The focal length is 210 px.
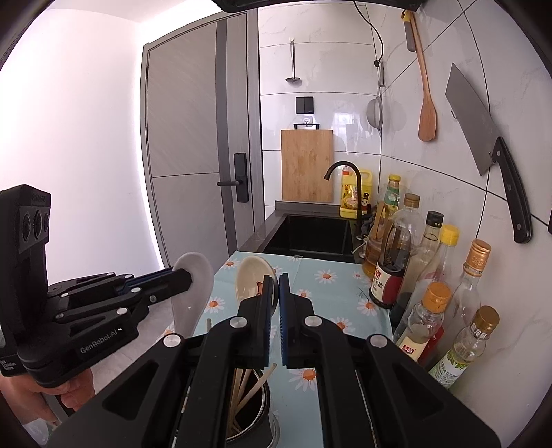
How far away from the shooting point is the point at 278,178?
108.0 cm

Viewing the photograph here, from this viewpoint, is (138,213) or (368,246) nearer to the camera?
(368,246)

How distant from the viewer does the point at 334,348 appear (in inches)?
2.48

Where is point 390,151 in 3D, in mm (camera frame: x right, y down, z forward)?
(465, -307, 721)

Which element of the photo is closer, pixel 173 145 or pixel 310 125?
pixel 310 125

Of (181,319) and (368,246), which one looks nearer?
(181,319)

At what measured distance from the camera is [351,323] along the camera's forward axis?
1.283 feet

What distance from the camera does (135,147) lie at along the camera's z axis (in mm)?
1223

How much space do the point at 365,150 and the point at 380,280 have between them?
71.7 cm

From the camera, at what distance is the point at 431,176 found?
36.9 cm

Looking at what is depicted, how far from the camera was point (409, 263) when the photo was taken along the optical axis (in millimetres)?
333

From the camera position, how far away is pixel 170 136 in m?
1.165

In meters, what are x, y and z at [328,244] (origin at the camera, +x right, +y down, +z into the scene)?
(0.271, 0.083, 1.036)

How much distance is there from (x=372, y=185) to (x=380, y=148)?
0.192m

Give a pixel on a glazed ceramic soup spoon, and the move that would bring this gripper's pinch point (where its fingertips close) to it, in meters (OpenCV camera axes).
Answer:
[193, 287], offset (-0.068, 0.012, 0.031)

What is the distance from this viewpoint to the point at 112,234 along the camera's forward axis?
1.153 m

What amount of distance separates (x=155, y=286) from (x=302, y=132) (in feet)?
3.194

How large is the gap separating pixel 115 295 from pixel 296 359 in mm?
145
